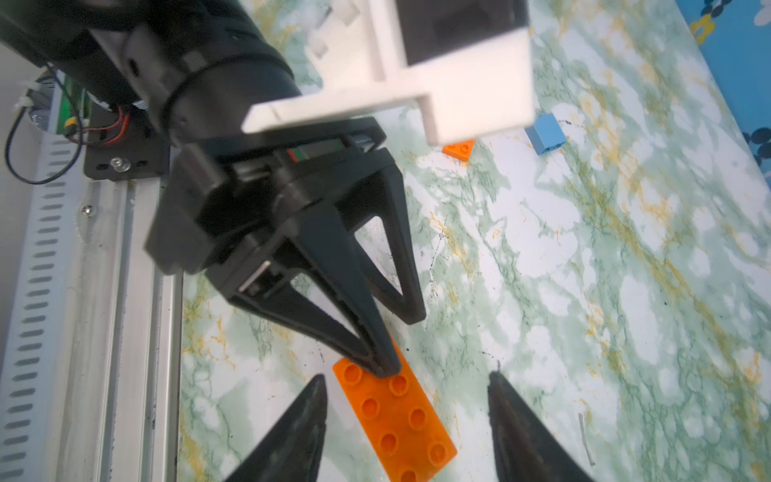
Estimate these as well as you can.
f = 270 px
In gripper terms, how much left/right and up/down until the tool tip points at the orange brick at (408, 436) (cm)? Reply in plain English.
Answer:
0.2 centimeters left and 4.0 centimeters down to line up with the orange brick at (408, 436).
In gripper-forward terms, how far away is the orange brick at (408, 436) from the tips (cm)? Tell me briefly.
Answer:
Around 0.8 centimeters forward.
